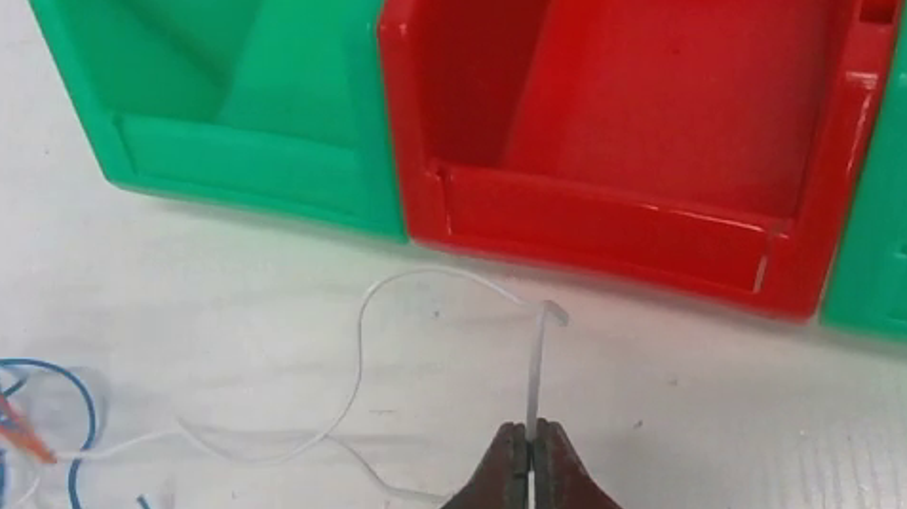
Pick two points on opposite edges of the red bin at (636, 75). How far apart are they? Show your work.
Actual span ≈ 11.9 cm
Opposite edges: (385, 6), (877, 106)
Span in the image = √((877 - 385)² + (106 - 6)²) = 502 px
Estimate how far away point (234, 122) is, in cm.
28.4
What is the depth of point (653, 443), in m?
0.223
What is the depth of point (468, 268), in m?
0.251
